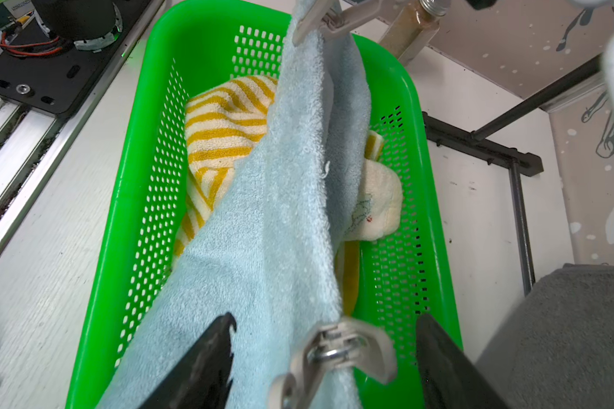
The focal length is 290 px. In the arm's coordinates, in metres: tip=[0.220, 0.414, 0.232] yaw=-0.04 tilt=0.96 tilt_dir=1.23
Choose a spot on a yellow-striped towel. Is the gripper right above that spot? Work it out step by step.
Yellow-striped towel: pixel (221, 121)
Going straight down, the gripper lands at: (252, 317)
Gap right in the picture ≈ -0.042 m
Gap up in the picture ≈ 0.140 m
Picture right, in the arm's axes = (cos(yaw), sin(yaw)) = (cos(-0.04), sin(-0.04)) = (0.999, -0.040)
Picture up, in the arm's axes = (-sin(yaw), cos(yaw)) = (0.040, 0.999)
Move = gap right × picture right + gap up × picture up = -0.042 × (0.999, -0.040) + 0.140 × (0.040, 0.999) = (-0.036, 0.142) m
Target = tip + move = (0.220, 0.414) + (-0.036, 0.142) = (0.184, 0.556) m
Distance to move = √((-0.036)² + 0.142²) = 0.146 m
Lined up (within 0.02 m)? 0.146 ≥ 0.02, so no
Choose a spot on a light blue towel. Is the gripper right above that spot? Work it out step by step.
Light blue towel: pixel (285, 198)
Going straight down, the gripper lands at: (252, 317)
Gap right in the picture ≈ -0.001 m
Gap up in the picture ≈ 0.058 m
Picture right, in the arm's axes = (cos(yaw), sin(yaw)) = (cos(-0.04), sin(-0.04)) = (0.999, -0.040)
Picture up, in the arm's axes = (-sin(yaw), cos(yaw)) = (0.040, 0.999)
Move = gap right × picture right + gap up × picture up = -0.001 × (0.999, -0.040) + 0.058 × (0.040, 0.999) = (0.001, 0.058) m
Target = tip + move = (0.220, 0.414) + (0.001, 0.058) = (0.221, 0.472) m
Distance to move = √(0.001² + 0.058²) = 0.058 m
Lined up (within 0.02 m)? 0.058 ≥ 0.02, so no
